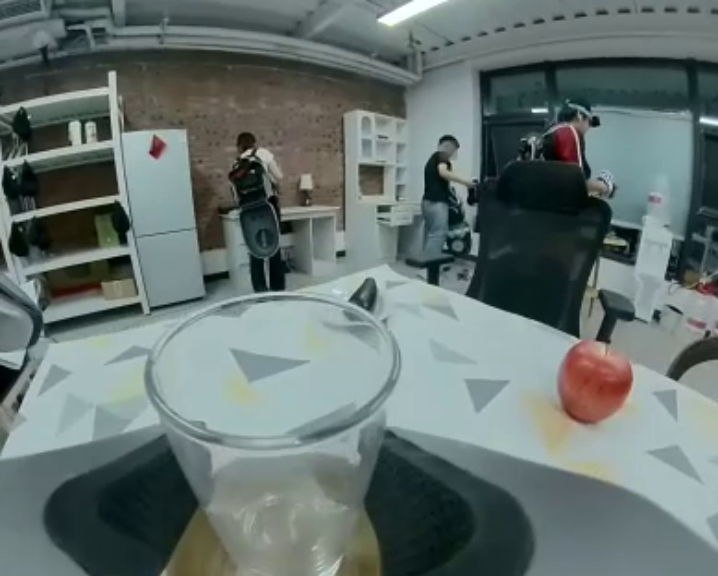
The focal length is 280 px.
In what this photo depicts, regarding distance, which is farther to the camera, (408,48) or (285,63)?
(408,48)

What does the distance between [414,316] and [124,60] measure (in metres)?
3.406

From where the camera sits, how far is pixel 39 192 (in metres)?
1.362

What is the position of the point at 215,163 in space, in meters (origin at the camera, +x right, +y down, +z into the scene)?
(-1.471, -1.356, 2.552)

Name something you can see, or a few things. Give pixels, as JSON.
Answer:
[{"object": "apple", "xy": [593, 377]}]

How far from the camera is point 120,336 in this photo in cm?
33.0

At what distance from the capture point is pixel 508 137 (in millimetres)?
3335

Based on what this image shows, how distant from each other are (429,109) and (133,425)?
15.167ft

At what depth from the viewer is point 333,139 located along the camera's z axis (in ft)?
11.152

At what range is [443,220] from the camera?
2.844 m

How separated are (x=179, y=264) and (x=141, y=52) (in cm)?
226.7

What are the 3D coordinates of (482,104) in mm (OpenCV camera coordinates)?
(1786, -2435, 3433)

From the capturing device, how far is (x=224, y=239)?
2.835 metres

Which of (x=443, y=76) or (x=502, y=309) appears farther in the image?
(x=443, y=76)

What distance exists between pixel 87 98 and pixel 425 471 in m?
2.708

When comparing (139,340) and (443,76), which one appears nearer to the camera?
(139,340)

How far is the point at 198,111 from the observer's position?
7.478ft

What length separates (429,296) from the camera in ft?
1.832
